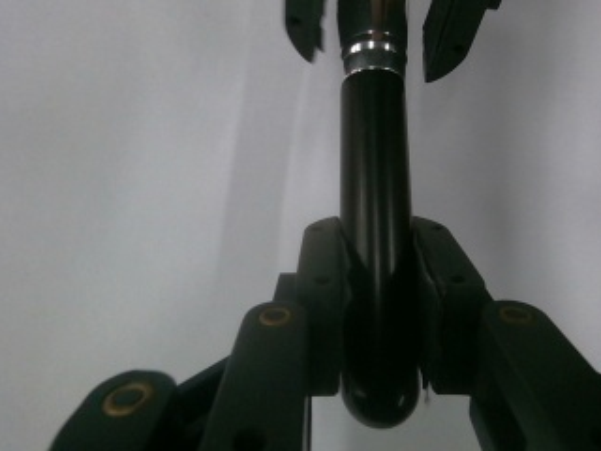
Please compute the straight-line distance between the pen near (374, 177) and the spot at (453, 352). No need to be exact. 37 mm
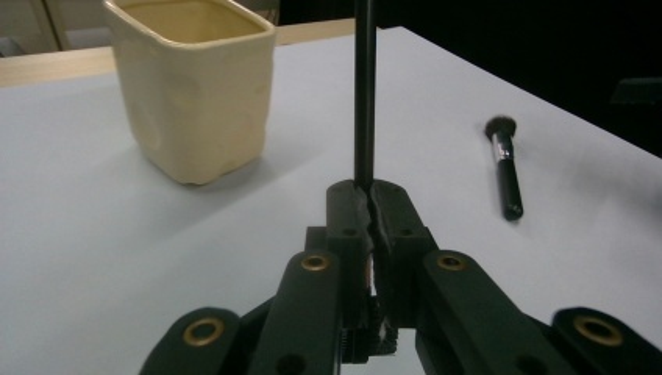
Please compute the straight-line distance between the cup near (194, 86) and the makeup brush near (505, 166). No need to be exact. 296 mm
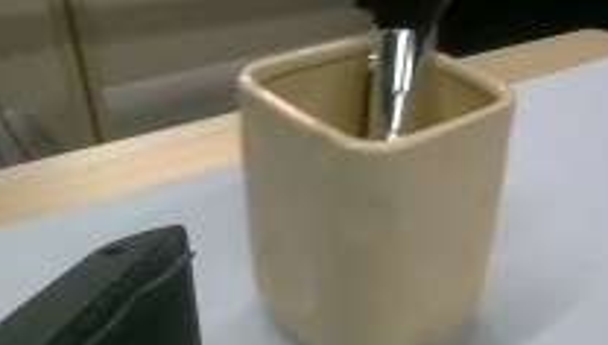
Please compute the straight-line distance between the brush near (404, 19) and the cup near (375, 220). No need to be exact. 88 mm
